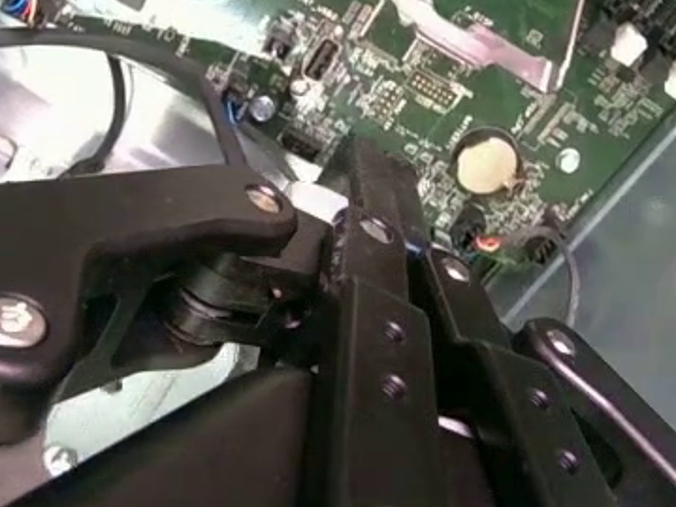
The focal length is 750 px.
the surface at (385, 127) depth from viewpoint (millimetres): 241
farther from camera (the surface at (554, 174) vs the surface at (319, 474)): surface at (554, 174)
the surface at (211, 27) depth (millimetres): 223
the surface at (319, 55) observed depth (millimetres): 215
